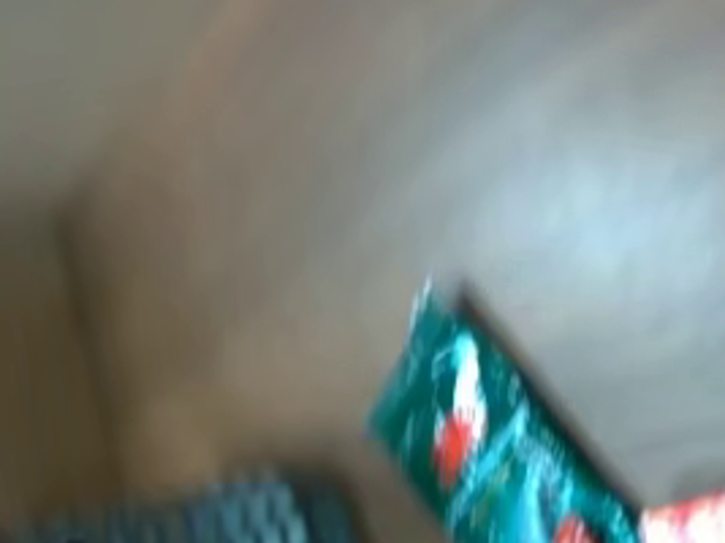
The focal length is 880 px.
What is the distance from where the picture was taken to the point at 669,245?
445 mm

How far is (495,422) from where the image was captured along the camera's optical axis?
55.0 cm

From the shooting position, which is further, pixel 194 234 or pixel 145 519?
pixel 194 234

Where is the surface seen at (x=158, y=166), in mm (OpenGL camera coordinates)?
(-195, 103, -921)

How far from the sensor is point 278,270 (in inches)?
29.97

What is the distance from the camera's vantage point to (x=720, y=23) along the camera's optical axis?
1.337 feet

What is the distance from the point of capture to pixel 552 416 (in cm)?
52.7

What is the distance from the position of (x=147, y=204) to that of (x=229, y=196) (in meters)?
0.166

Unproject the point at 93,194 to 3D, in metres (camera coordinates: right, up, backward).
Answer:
(-0.295, 0.087, -1.062)

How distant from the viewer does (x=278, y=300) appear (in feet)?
2.517

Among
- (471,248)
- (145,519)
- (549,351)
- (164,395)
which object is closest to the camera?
(549,351)

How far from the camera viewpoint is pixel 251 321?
809mm

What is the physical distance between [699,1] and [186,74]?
545 mm

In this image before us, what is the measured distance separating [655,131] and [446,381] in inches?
8.70

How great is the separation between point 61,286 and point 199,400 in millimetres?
328

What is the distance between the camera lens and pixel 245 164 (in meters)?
0.786

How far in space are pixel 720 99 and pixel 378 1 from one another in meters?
0.281

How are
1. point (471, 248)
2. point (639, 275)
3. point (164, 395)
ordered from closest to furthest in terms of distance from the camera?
point (639, 275) → point (471, 248) → point (164, 395)

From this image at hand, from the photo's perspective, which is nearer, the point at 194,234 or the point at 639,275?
the point at 639,275

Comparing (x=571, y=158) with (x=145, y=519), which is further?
(x=145, y=519)

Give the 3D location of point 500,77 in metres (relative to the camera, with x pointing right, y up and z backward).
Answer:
(0.085, 0.118, -0.532)

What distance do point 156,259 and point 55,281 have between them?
25.1 centimetres

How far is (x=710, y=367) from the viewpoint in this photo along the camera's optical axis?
434mm
